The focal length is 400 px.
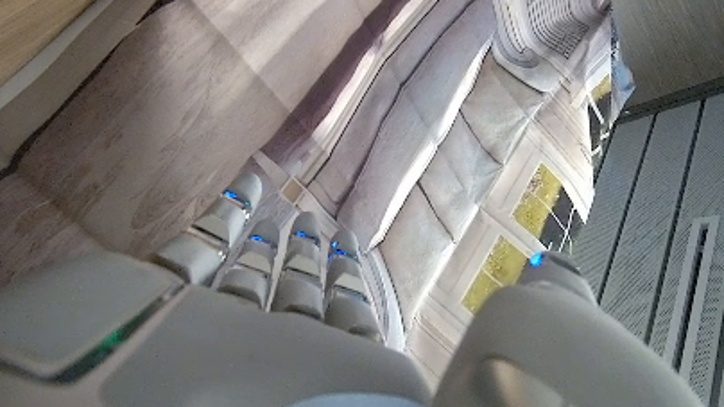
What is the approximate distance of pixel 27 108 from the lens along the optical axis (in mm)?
398

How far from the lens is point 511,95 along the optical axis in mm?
862

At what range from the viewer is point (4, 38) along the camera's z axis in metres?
0.353

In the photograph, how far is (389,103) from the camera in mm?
641

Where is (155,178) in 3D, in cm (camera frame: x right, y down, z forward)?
(-21.4, -2.4, 41.3)

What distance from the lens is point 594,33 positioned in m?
0.960

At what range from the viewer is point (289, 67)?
0.501 metres

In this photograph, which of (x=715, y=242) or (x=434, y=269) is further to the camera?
(x=715, y=242)

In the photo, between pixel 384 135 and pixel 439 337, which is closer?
pixel 384 135

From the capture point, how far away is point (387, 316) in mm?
599

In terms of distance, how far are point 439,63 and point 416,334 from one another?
0.452 meters

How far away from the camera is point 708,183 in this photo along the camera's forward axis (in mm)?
1597

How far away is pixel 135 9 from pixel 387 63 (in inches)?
14.44

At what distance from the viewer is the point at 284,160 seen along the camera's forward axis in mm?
482

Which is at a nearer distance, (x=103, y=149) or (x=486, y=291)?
(x=103, y=149)

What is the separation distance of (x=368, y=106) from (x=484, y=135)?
1.059ft

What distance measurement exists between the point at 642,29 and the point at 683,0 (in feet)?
0.572

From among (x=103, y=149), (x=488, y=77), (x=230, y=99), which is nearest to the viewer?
(x=103, y=149)

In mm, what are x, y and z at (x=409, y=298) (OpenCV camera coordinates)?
(80, 147, 659)

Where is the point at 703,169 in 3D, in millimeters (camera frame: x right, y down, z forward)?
(1418, -129, 1659)

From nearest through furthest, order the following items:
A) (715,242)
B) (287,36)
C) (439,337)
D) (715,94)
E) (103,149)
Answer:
1. (103,149)
2. (287,36)
3. (439,337)
4. (715,242)
5. (715,94)

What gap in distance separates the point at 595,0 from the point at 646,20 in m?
1.154

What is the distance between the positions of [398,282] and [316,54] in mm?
339
